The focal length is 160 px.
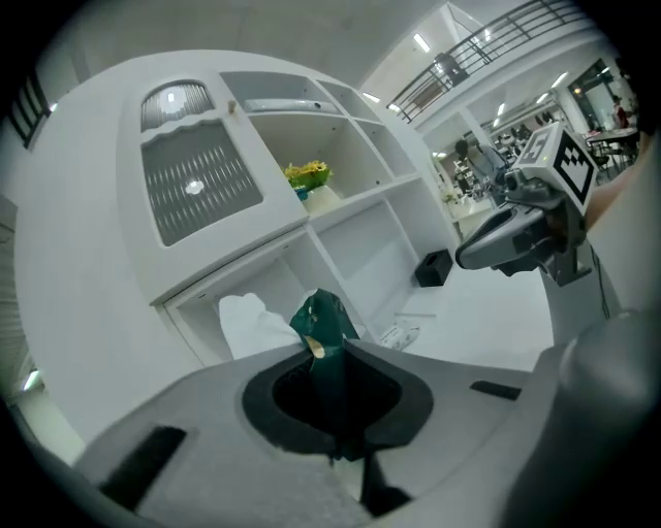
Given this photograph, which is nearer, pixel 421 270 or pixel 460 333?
pixel 460 333

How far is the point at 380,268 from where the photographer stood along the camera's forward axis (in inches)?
27.76

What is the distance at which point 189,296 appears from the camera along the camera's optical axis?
18.1cm

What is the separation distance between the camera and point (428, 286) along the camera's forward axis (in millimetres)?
698

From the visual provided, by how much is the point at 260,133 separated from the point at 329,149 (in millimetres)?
338

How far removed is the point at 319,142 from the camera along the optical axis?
537 mm

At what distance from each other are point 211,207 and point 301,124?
1.353 ft

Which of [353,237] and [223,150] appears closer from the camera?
[223,150]

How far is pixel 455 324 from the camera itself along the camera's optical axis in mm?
428

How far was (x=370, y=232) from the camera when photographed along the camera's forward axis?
28.32 inches

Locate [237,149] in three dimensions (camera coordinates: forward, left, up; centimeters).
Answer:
(23.5, 18.1, 22.3)

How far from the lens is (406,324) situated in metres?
0.53

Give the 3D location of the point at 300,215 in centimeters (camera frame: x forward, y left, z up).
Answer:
(27.4, 5.5, 8.8)

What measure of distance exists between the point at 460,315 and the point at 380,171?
0.59 m

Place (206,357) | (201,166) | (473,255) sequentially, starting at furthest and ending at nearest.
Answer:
(201,166) → (206,357) → (473,255)

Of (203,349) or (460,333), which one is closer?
(203,349)

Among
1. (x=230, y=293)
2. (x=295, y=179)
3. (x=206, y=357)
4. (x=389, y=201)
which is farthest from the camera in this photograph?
(x=389, y=201)

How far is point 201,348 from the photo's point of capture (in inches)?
7.03

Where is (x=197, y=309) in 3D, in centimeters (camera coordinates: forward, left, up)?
(24.6, 26.1, -9.2)

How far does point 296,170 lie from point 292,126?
19.5 cm

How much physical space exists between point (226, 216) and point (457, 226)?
201.7 centimetres

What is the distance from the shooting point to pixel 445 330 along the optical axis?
1.431 ft

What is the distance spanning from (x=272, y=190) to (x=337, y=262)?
0.39 metres
